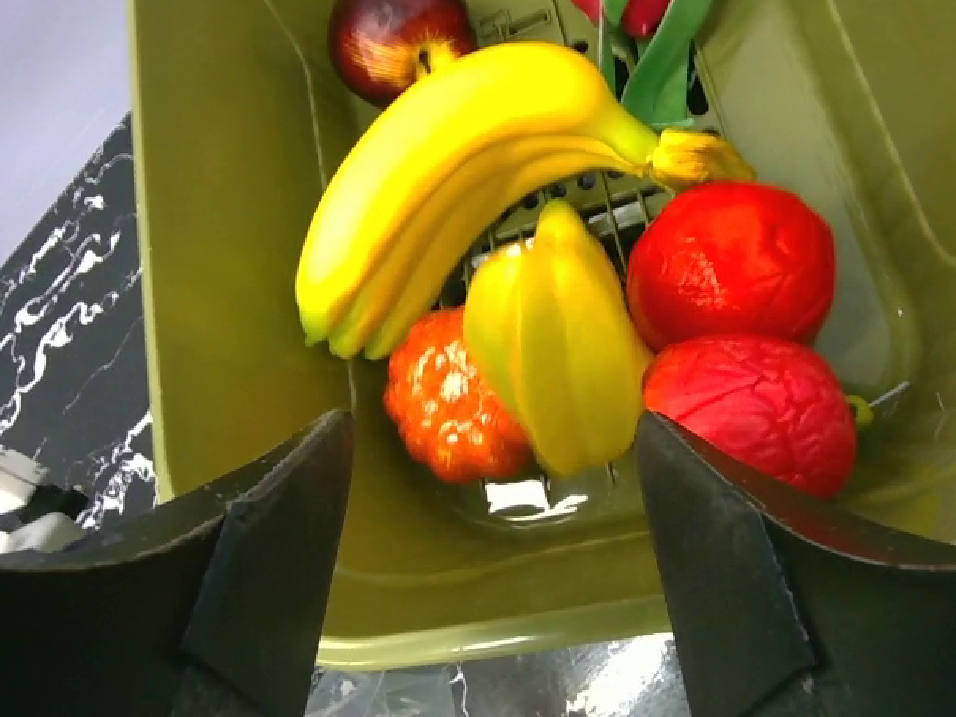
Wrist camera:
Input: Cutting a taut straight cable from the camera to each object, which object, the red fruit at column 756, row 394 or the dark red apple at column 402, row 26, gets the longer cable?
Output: the dark red apple
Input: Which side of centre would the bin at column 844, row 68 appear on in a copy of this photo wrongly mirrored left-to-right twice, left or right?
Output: right
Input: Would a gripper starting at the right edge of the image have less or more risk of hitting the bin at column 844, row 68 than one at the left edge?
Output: more
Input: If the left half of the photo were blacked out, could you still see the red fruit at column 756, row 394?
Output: yes
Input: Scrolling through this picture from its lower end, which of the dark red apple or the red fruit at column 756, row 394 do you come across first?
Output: the red fruit
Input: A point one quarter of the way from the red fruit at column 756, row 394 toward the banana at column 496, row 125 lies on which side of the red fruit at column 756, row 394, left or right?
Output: left
